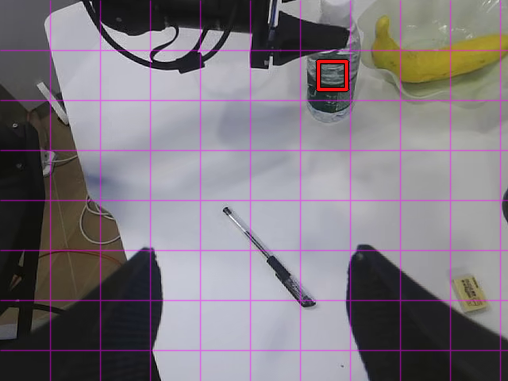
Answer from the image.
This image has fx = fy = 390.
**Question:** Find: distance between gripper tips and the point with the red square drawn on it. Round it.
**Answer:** ~37 centimeters

